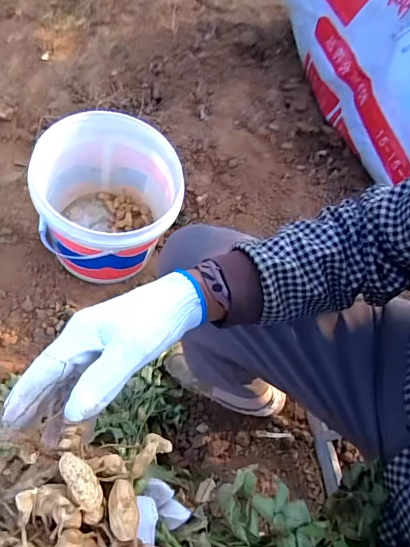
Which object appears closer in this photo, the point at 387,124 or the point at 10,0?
the point at 387,124

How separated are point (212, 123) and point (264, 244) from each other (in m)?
0.747

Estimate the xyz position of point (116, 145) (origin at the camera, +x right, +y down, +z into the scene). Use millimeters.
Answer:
(-179, -259, 829)

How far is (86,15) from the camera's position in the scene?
3.760ft

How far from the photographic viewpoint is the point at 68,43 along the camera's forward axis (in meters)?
1.119

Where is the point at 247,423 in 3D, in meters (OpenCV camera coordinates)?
(0.080, 0.283, 0.774)

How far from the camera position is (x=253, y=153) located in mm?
1017

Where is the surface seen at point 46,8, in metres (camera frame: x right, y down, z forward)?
(-0.453, -0.760, 1.172)

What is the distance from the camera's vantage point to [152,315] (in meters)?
0.324

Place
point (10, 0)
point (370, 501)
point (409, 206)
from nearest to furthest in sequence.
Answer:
point (409, 206), point (370, 501), point (10, 0)

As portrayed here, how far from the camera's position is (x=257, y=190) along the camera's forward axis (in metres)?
0.989

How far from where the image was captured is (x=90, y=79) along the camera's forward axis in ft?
3.542

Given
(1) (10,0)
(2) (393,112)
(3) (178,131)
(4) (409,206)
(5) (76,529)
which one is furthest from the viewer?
(1) (10,0)

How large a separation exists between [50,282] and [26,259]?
0.072 meters

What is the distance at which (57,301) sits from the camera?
842mm

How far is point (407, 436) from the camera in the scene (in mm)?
423

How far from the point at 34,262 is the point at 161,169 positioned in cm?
33.6

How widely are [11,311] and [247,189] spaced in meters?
0.590

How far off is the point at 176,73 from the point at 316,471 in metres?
1.006

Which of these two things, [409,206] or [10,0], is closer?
[409,206]

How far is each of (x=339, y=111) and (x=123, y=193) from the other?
1.911 ft

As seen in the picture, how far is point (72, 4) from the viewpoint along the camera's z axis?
1192 millimetres

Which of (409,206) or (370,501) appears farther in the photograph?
(370,501)
